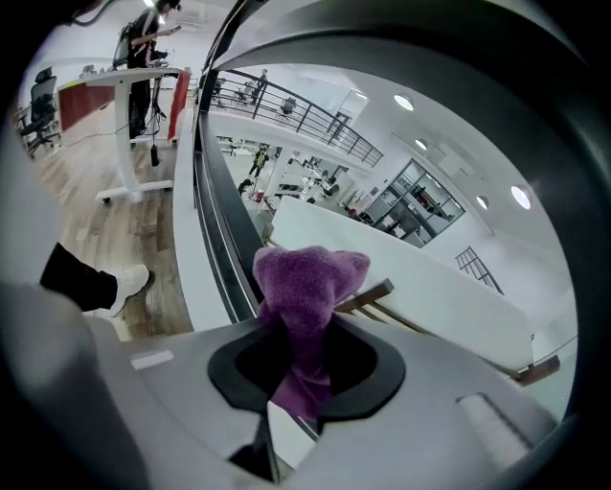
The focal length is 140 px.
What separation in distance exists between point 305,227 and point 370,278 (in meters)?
1.18

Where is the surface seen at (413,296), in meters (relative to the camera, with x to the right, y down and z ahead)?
(1.078, 0.529, 1.198)

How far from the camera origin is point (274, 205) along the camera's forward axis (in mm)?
4012

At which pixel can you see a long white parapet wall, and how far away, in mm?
[412,279], 1198 mm

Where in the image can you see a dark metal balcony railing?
(285, 100)

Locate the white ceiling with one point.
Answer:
(449, 133)

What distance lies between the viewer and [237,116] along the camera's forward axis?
204.5 cm

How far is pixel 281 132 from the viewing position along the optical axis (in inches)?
107.17

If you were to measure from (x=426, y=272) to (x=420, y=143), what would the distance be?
5.14 m

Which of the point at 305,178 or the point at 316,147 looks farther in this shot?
the point at 305,178

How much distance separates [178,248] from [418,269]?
176.3 centimetres

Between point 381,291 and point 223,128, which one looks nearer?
point 381,291

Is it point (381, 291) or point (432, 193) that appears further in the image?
point (432, 193)

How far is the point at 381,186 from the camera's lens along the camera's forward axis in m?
6.11

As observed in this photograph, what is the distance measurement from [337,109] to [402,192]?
451.1cm

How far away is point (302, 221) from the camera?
7.332ft

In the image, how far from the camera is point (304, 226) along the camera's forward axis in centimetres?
222.4

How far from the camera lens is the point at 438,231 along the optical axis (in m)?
4.86

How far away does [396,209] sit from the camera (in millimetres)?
6076

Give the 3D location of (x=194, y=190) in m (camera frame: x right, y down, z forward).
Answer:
(-0.528, -0.255, 0.565)
